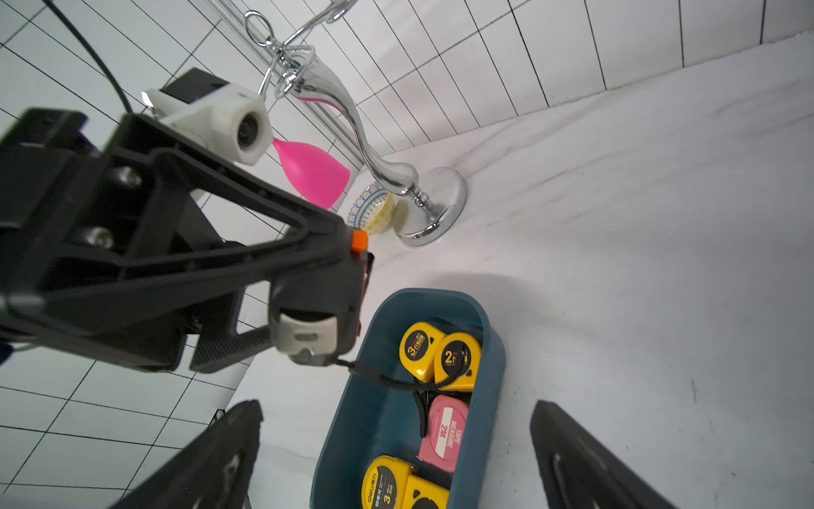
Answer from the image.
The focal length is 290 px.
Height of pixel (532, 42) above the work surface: 3 inches
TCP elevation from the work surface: 8 inches
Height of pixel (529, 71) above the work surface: 2 inches
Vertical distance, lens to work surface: 12 inches
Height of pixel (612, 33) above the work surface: 2 inches
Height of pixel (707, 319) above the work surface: 0 inches
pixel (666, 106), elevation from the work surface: 0 inches
